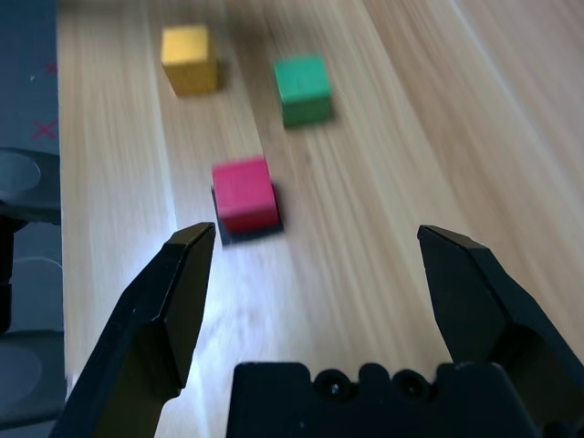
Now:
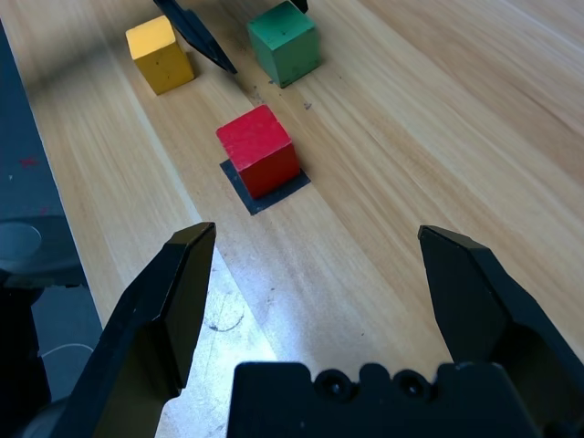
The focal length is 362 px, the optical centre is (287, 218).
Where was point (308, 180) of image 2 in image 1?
[283, 231]
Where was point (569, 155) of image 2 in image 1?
hidden
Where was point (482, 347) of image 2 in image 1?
on the gripper
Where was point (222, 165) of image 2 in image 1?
[212, 190]
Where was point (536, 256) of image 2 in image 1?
hidden
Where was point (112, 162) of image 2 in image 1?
[117, 150]
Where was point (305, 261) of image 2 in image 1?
[253, 306]
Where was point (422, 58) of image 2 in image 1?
[426, 148]
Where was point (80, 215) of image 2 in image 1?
[74, 192]
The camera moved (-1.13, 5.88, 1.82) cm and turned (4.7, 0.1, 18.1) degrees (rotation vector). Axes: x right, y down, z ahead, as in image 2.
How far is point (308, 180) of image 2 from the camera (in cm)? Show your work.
In image 1: (283, 231)
Lens distortion: small
With the camera's turn undone = (283, 231) rotated by (-4.7, -0.1, -18.1) degrees = (291, 261)
Disparity in y = 261 − 180 = 81 px
Pixels from centre = 261 − 218 = 43 px
Depth = (focal length × move down − pixels from centre × move ahead) ÷ disparity = (362 × 5.88 − 43 × 1.82) ÷ 81 = (2128.56 − 78.26) ÷ 81 = 2050.3 ÷ 81 = 25.3 cm
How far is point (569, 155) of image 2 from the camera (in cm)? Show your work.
In image 1: hidden, so can't triangulate
Estimated depth ≈ 22.6 cm
